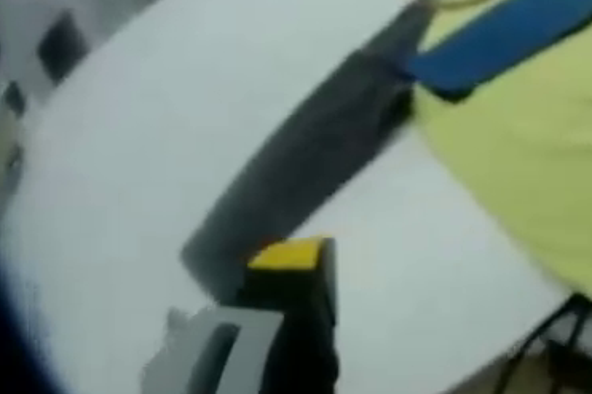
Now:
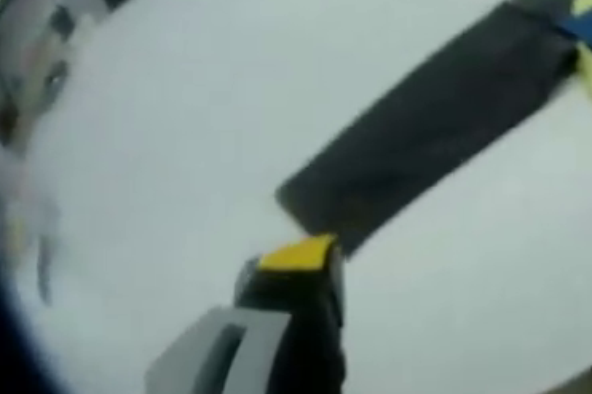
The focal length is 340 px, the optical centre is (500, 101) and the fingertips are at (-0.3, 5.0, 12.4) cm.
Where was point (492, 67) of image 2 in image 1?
[313, 134]
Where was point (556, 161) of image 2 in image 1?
[382, 211]
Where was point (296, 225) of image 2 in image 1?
[197, 283]
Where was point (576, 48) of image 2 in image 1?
[411, 90]
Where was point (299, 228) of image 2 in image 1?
[196, 284]
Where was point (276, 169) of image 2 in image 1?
[178, 233]
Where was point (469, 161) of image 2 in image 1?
[308, 219]
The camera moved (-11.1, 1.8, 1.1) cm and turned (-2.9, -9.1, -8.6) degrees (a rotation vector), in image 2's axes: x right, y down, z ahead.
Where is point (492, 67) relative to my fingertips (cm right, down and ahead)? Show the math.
Match in image 1: (313, 134)
Lens distortion: too large to triangulate
Depth ≈ 32.8 cm
Right of the camera = (x - centre x) × depth / focal length = (492 - 500) × 32.8 / 340 = -0.8 cm
Down from the camera = (y - centre y) × depth / focal length = (67 - 101) × 32.8 / 340 = -3.3 cm
From the fingertips = (right, down, depth) - fingertips = (-0.8, -3.3, 32.8) - (-0.3, 5.0, 12.4) = (-0.5, -8.3, 20.4) cm
Would the fingertips close on that exact spot? no
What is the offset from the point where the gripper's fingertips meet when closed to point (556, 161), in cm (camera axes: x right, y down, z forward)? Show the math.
Match in image 1: (382, 211)
Lens distortion: too large to triangulate
Depth ≈ 26.4 cm
Right of the camera ≈ 4.4 cm
Down from the camera ≈ 4.8 cm
From the fingertips = (right, down, depth) - fingertips = (4.4, 4.8, 26.4) - (-0.3, 5.0, 12.4) = (4.7, -0.2, 14.0) cm
Would the fingertips close on that exact spot? no
